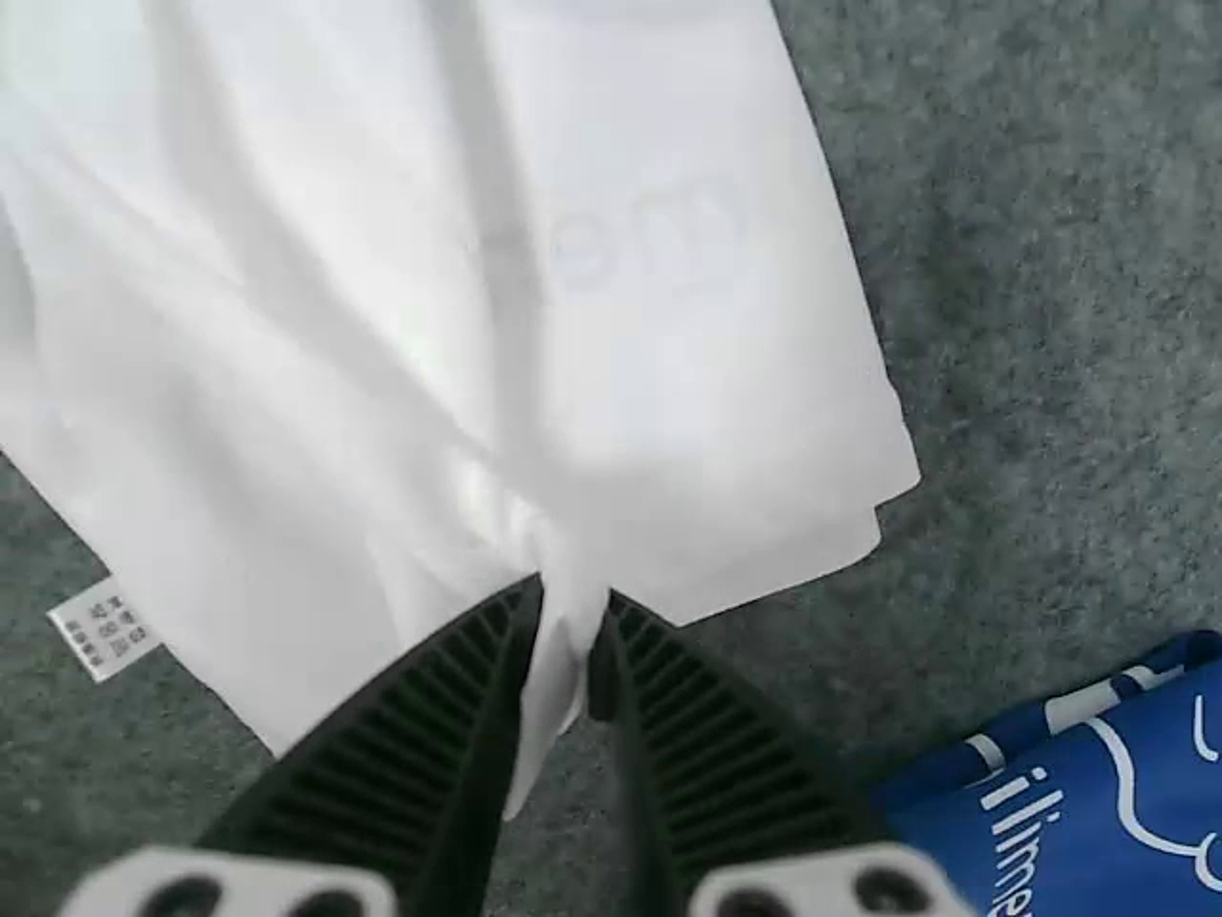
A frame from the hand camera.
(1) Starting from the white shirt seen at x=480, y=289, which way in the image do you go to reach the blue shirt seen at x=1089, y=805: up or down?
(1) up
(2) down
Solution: 2
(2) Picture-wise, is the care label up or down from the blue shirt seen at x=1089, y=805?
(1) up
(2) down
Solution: 1
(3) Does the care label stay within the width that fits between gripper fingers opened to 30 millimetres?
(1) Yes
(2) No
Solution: 1
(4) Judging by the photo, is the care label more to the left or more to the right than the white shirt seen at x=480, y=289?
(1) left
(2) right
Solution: 1
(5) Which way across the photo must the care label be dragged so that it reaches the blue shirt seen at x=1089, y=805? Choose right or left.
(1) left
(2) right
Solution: 2
